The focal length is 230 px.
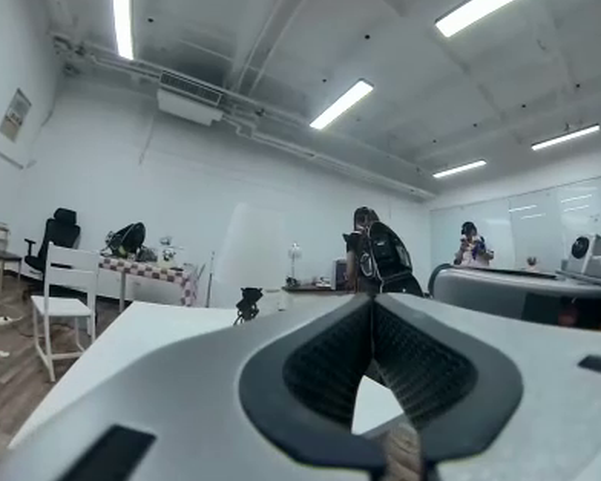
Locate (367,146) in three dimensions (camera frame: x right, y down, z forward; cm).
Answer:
(106.8, -157.3, 353.5)

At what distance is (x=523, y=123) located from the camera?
7.646 feet

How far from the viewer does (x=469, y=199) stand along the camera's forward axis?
13.304ft

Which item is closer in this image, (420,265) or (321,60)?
(321,60)

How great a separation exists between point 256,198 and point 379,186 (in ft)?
8.35

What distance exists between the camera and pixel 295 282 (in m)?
2.00

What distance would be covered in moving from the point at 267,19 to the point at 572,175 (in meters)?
5.42

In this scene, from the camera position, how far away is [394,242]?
56.13 inches

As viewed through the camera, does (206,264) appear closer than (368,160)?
Yes

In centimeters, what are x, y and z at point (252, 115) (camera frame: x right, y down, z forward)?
(-75.7, -169.1, 302.1)

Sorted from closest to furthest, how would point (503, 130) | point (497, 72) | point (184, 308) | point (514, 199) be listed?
point (184, 308), point (497, 72), point (503, 130), point (514, 199)

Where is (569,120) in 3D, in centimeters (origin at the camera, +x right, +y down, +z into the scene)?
(477.4, -197.8, 193.8)

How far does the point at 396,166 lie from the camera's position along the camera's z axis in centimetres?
462.3

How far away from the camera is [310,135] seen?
3868 millimetres

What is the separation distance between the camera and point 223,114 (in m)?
2.90

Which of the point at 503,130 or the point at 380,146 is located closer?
the point at 503,130

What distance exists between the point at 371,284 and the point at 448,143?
4.09m

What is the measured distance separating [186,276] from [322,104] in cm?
308.1

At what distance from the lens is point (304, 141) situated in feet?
12.59

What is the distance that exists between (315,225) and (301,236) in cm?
31.1

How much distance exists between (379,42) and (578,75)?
309.4 cm

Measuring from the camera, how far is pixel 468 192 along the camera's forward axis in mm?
4089

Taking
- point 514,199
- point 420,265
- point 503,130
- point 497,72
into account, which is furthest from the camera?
point 420,265
